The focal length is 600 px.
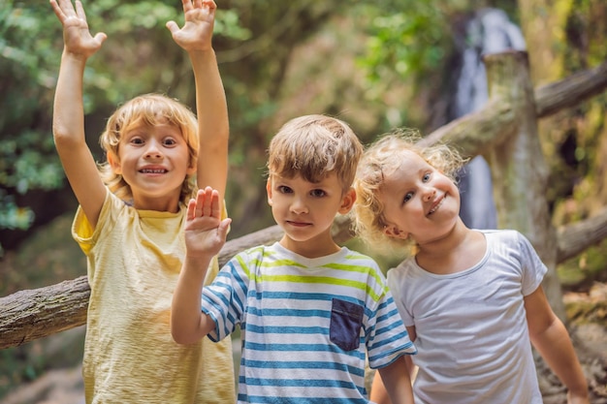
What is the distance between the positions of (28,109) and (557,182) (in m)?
4.30

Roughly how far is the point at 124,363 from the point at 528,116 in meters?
2.39

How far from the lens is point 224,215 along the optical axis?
1633 mm

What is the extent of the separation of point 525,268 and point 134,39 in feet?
16.4

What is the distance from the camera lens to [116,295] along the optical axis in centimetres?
151

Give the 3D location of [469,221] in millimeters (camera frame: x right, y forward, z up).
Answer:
(1509, 5438, -176)

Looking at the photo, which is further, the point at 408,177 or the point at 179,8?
the point at 179,8

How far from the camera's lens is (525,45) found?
5.82 metres

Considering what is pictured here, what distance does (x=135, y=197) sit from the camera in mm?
1671

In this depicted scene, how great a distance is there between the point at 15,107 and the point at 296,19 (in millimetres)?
3227

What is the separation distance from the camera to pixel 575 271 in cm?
401

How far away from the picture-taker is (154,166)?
1.59 metres

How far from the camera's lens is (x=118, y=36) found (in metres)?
5.55

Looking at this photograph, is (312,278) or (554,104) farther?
(554,104)

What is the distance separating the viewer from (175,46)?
568 cm

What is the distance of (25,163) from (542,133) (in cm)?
421

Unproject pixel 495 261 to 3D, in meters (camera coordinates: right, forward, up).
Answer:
(0.54, 1.70, -0.17)

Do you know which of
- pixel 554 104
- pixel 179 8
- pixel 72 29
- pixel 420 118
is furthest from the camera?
pixel 420 118

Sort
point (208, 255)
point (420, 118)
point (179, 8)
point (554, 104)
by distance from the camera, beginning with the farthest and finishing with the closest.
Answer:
point (420, 118)
point (179, 8)
point (554, 104)
point (208, 255)

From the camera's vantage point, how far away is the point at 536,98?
3.16m

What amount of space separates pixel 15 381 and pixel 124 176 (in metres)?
3.01

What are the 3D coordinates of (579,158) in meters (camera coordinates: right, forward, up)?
(2.27, 4.93, 0.36)

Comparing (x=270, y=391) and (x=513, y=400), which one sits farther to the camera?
(x=513, y=400)
